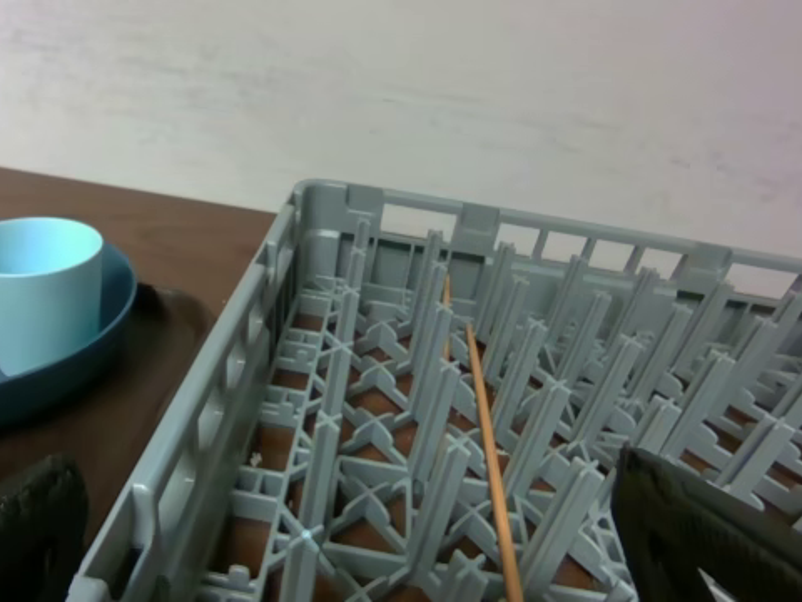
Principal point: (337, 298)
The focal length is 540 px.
**Find the light blue cup in the camera frame (x right, y down, z forward) and report its coordinates in m.**
(-0.163, 0.017, 0.300)

